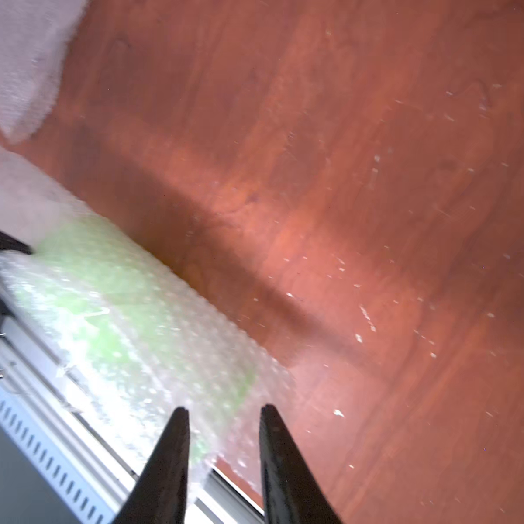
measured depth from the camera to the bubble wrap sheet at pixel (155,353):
16.7 centimeters
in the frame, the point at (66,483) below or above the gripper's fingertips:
below
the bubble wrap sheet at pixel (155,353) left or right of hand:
left
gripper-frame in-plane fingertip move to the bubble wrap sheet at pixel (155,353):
left: 4.2 centimeters, down: 3.2 centimeters
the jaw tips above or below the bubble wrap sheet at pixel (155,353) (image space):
below
